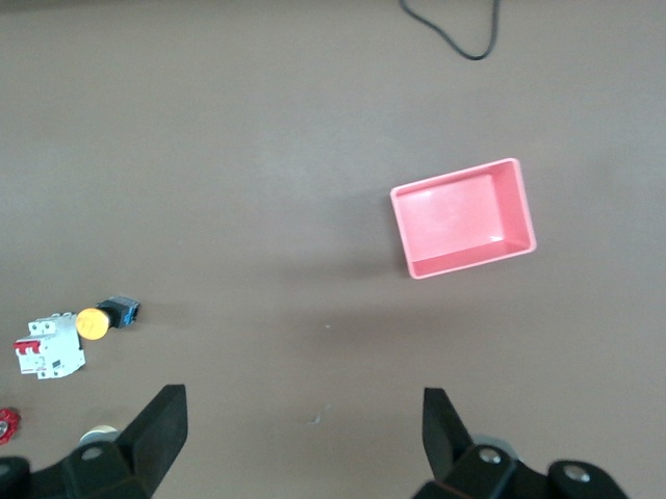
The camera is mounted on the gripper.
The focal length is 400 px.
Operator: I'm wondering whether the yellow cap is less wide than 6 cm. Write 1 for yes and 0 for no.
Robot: 1
